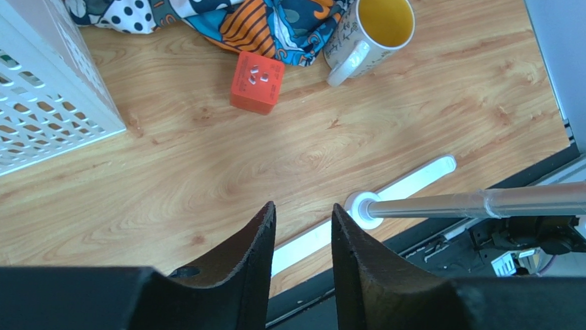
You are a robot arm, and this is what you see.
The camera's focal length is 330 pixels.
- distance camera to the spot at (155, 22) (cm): 42.1
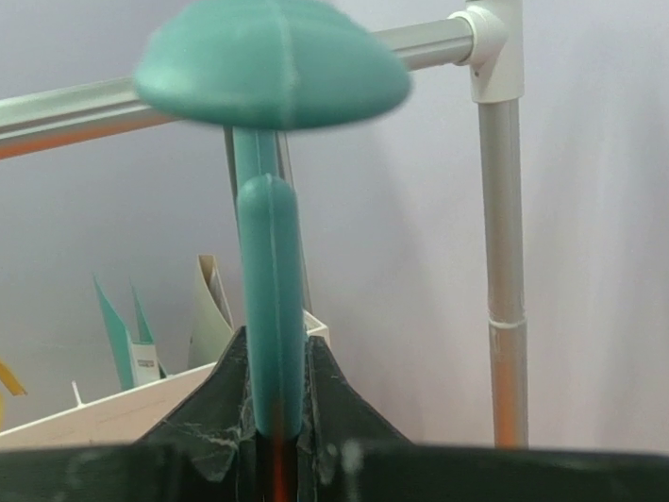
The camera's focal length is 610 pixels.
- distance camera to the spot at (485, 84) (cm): 30.7
